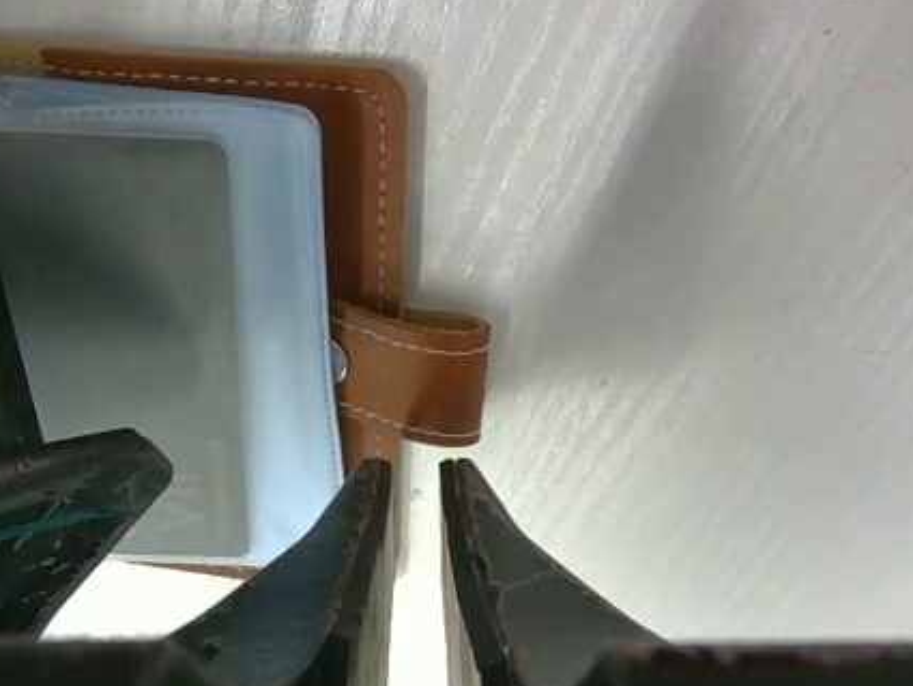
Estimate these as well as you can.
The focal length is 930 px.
claw tip to the brown card holder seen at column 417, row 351 distance:
20 millimetres
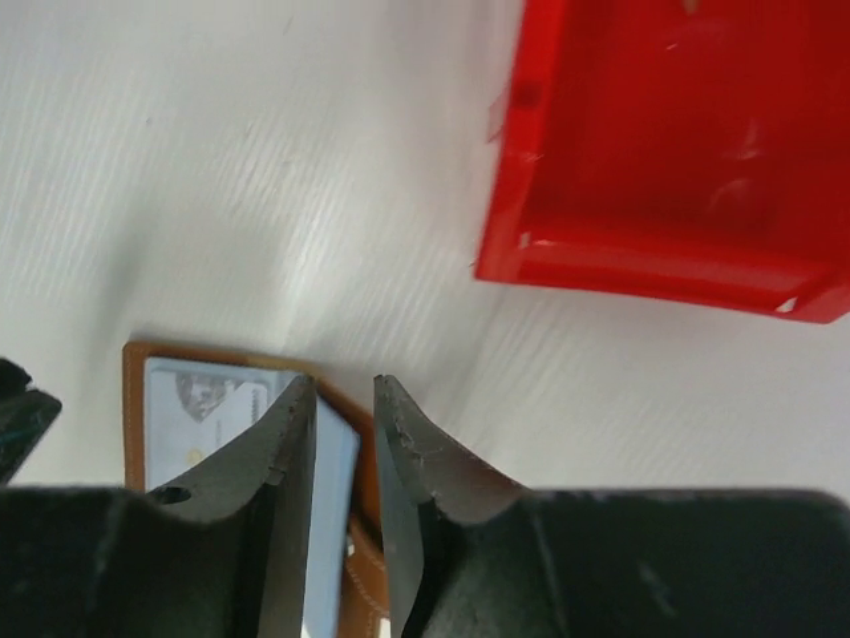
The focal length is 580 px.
claw tip to the red plastic bin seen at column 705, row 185 distance:
164 millimetres
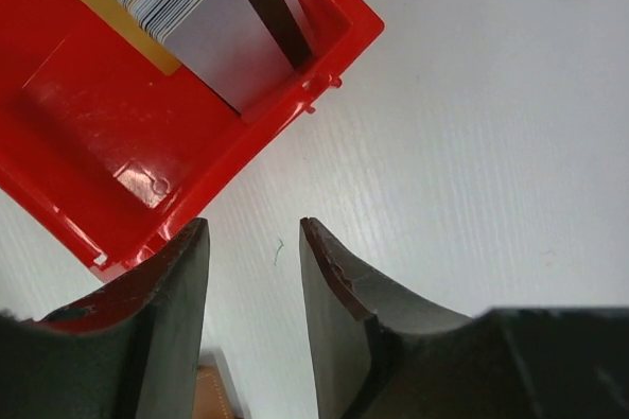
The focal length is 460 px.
claw tip to the red plastic bin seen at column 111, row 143 distance:
136 millimetres
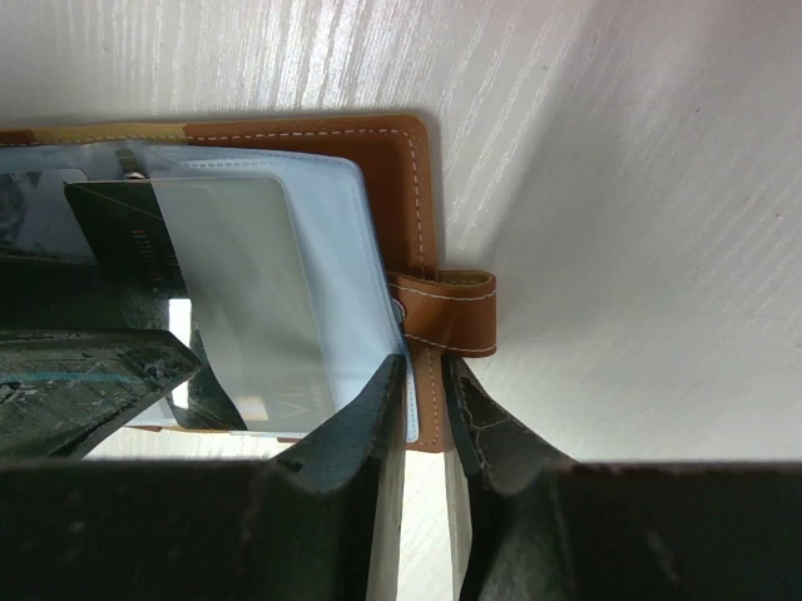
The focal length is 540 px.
claw tip to the brown card holder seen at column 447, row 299 distance:
23 millimetres
